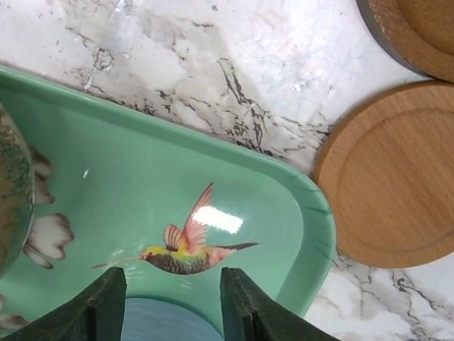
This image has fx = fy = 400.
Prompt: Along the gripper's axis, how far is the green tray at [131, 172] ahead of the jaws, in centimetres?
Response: 6.0 cm from the fingertips.

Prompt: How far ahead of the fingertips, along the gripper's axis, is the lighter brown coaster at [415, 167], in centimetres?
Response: About 5.2 cm.

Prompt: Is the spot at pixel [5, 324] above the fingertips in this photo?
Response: No.

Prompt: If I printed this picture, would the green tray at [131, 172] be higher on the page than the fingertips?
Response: Yes.

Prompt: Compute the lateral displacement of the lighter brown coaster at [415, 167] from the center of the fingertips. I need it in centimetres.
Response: Looks like 11.0 cm right.

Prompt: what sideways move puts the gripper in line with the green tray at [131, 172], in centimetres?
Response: Roughly 2.1 cm left for the green tray at [131, 172].

